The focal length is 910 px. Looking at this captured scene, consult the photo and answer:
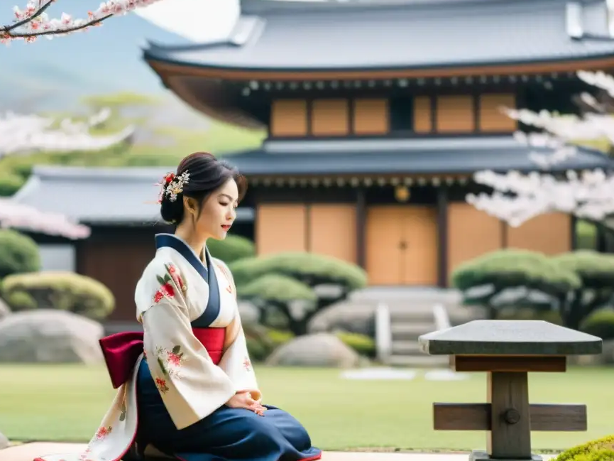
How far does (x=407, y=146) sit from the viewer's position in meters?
20.6

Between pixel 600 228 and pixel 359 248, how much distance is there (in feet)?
19.0

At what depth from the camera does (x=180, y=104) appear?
66518 millimetres

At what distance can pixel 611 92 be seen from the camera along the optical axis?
15.0 metres

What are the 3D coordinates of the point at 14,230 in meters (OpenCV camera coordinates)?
(-7.63, 0.00, 23.67)

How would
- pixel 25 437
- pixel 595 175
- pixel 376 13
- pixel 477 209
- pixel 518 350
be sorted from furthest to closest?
pixel 376 13 > pixel 477 209 > pixel 595 175 > pixel 25 437 > pixel 518 350

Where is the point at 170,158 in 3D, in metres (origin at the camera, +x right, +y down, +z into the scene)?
(-7.31, -3.83, 48.66)

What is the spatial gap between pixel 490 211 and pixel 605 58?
4366mm

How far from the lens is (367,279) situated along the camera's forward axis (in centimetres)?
2007

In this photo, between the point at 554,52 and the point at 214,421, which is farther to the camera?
the point at 554,52

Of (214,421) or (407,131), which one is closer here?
(214,421)

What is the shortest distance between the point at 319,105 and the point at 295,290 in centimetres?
610

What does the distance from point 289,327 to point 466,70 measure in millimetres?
6703

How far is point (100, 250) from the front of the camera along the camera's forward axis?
22.8 m

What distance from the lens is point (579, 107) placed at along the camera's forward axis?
21656 mm

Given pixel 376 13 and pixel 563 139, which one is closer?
pixel 563 139

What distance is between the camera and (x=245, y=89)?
819 inches

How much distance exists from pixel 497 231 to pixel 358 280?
14.1 feet

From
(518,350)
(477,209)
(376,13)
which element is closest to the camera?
(518,350)

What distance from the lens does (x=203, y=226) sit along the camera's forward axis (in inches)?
178

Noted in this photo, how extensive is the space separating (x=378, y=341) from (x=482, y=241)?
5058mm

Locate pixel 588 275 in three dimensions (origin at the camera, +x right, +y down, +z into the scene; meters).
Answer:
(5.02, 0.80, 16.46)

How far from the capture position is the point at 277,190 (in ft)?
66.5
